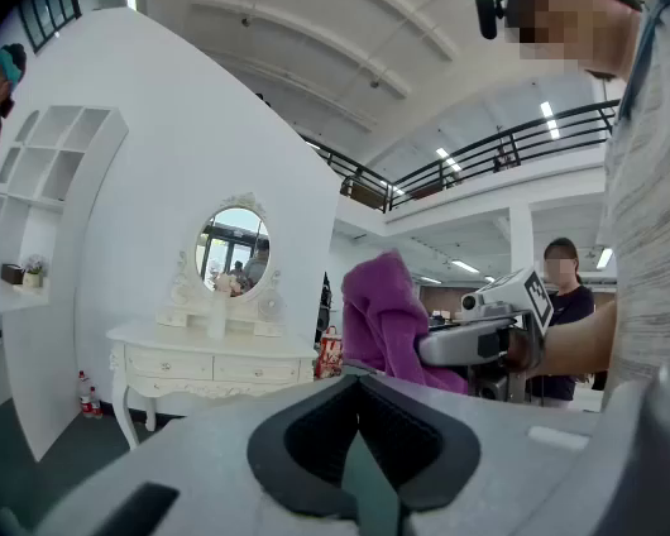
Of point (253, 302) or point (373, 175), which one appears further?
point (373, 175)

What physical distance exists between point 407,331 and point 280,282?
1201 mm

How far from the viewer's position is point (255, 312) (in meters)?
1.12

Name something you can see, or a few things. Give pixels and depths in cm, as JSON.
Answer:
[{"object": "cloth", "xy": [382, 320], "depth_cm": 13.1}]

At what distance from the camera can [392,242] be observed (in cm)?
396.7

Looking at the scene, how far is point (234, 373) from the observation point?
74.3 centimetres

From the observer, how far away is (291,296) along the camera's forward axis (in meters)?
1.29

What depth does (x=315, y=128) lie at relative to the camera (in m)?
3.75

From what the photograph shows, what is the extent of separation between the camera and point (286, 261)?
4.222 feet

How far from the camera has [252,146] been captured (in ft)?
3.96

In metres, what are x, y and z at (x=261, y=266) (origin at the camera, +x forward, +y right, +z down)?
(1.216, -0.479, -0.016)

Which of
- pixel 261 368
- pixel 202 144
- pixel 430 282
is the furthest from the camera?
pixel 430 282

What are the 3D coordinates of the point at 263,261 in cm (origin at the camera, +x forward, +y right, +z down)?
(122.8, -46.6, -4.9)

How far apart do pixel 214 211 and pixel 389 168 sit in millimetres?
3759

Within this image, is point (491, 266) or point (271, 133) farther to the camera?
point (491, 266)

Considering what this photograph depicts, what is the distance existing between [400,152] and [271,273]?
11.730 ft

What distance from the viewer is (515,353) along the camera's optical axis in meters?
0.13

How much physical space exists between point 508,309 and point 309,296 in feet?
4.18
